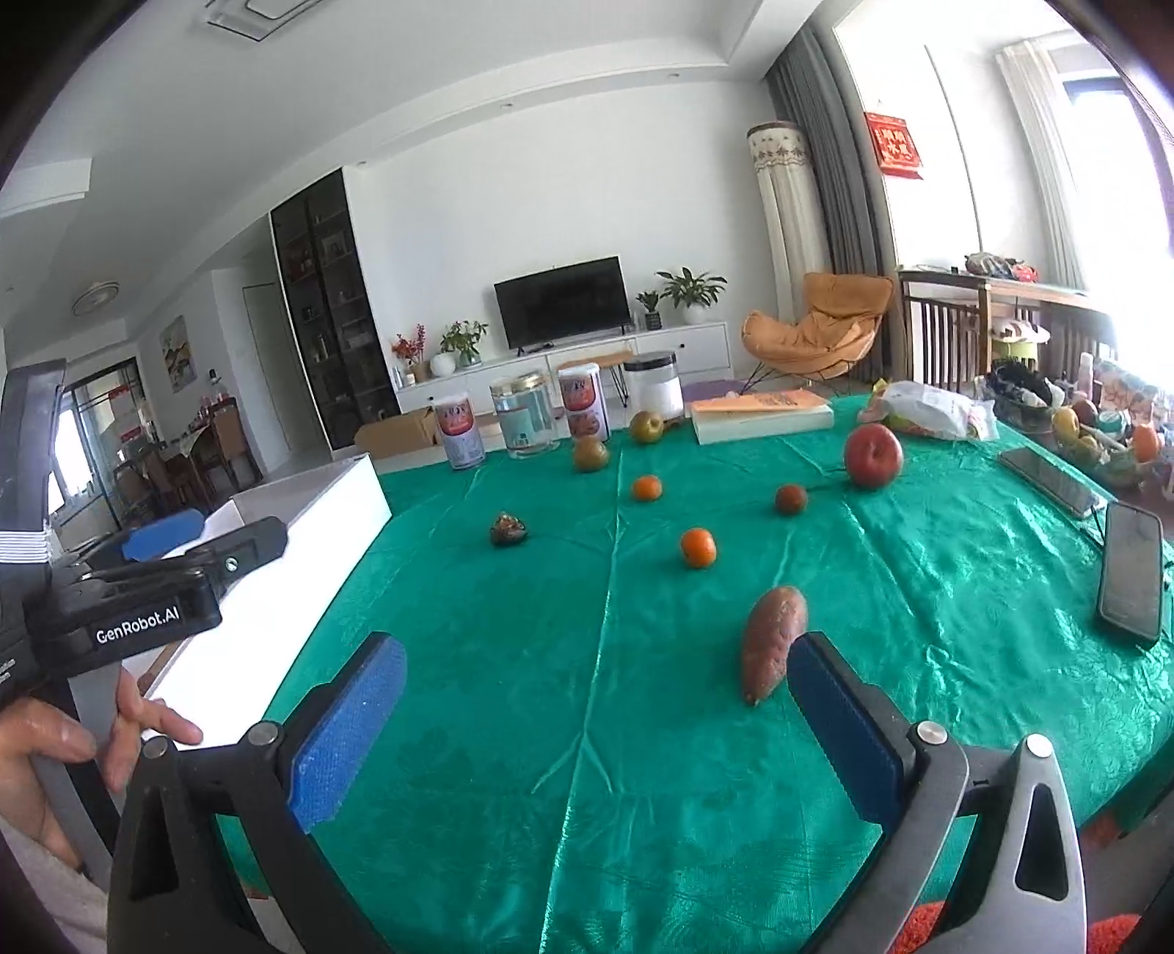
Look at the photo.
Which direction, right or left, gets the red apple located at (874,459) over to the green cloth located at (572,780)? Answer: left
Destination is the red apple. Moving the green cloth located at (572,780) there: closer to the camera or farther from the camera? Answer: farther
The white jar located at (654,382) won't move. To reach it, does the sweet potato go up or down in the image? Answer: up
